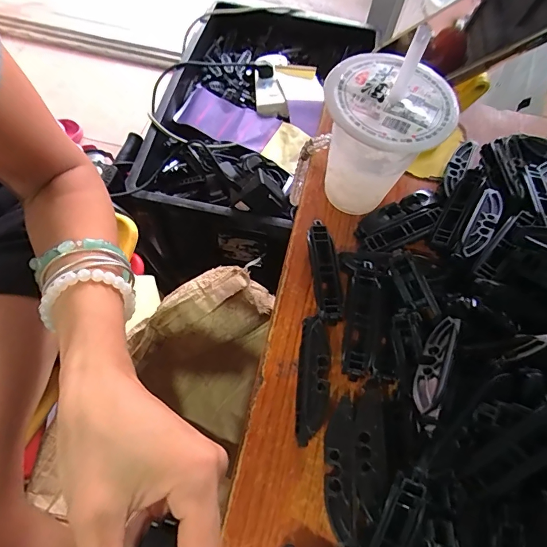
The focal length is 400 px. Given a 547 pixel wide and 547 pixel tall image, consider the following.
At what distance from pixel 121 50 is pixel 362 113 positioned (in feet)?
4.077

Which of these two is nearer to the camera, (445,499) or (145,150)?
(445,499)

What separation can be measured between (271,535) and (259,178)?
0.525 meters

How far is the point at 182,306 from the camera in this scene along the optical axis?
1.558 ft

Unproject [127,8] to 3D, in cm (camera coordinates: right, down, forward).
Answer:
(-57.6, -104.7, 155.1)

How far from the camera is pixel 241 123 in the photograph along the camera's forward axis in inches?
32.34

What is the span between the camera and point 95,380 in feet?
0.650

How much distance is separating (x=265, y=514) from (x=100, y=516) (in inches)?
4.33

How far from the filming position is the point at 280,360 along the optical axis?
28.1cm

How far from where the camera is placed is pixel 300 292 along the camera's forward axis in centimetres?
30.5

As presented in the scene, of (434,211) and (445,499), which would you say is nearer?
(445,499)

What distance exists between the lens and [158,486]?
173 millimetres

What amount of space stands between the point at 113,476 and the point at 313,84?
89.4 cm

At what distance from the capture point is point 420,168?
1.208ft

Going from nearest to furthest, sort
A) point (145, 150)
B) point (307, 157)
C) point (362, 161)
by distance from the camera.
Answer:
1. point (362, 161)
2. point (307, 157)
3. point (145, 150)

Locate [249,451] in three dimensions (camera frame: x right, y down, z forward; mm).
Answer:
(-15, 111, 255)

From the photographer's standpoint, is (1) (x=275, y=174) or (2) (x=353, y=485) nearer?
(2) (x=353, y=485)

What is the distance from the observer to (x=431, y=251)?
308 millimetres

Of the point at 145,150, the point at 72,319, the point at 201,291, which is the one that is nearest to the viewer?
the point at 72,319

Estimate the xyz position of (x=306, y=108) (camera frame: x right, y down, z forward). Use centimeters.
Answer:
(6.8, -33.6, 80.8)

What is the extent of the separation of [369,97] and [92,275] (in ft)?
0.691

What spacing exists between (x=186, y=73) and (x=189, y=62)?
0.090 ft

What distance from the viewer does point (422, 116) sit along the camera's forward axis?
0.838 ft
